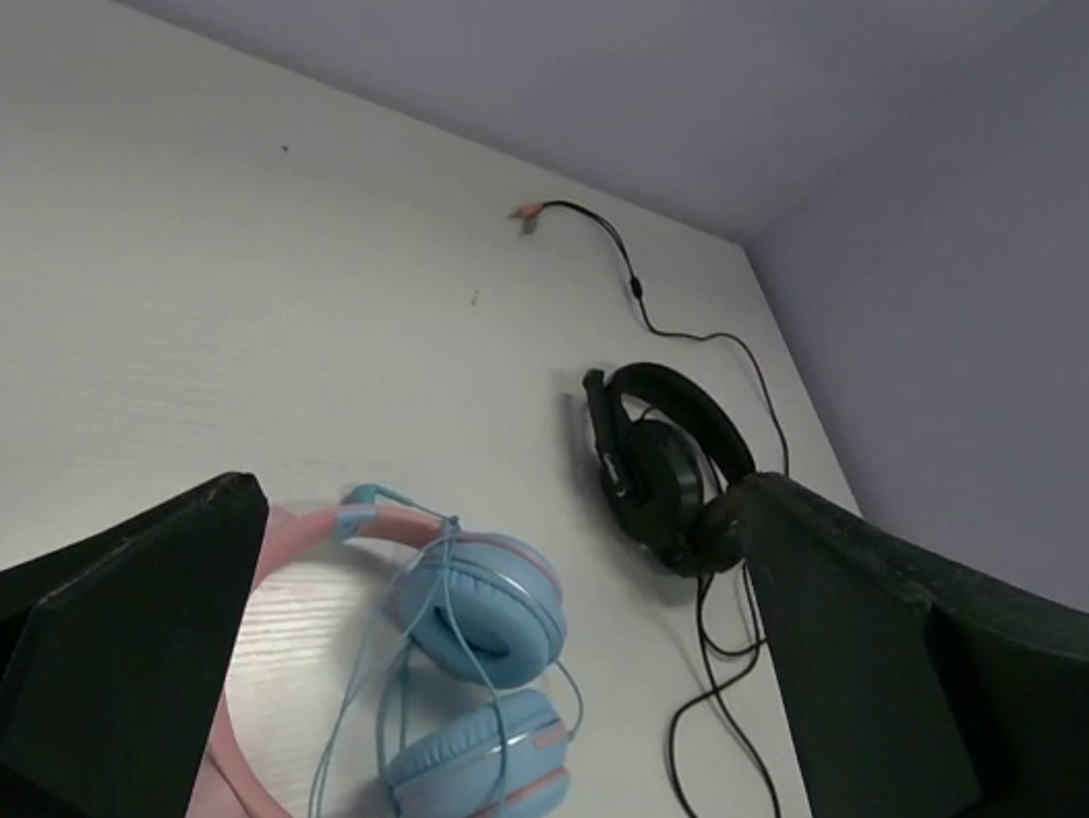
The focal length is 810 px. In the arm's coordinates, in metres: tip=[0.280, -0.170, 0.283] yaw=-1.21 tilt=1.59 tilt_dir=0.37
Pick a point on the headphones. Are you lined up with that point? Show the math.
Headphones: pixel (655, 485)
Spot straight below the gripper: (106, 804)
Offset right in the image ≈ 0.271 m
Offset up in the image ≈ 0.228 m
Image right, in the arm's axes = (cos(yaw), sin(yaw)) = (cos(-1.21), sin(-1.21)) = (0.353, -0.936)
Image up, in the arm's axes = (-sin(yaw), cos(yaw)) = (0.936, 0.353)
Move = offset right * image right + offset up * image up = 0.271 * (0.353, -0.936) + 0.228 * (0.936, 0.353) = (0.309, -0.173) m
Goal = tip + move = (0.280, -0.170) + (0.309, -0.173) = (0.589, -0.343) m
Distance to move = sqrt(0.309^2 + (-0.173)^2) = 0.354 m
Lined up (within 0.02 m)? 0.354 >= 0.02, so no
